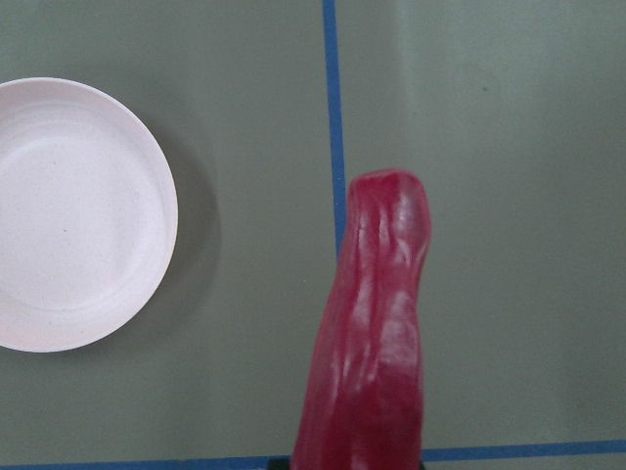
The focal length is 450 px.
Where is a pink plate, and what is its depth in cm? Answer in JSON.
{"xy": [90, 210], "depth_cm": 35.7}
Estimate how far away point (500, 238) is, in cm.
36.2
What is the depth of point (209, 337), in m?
0.360
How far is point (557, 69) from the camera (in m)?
0.363
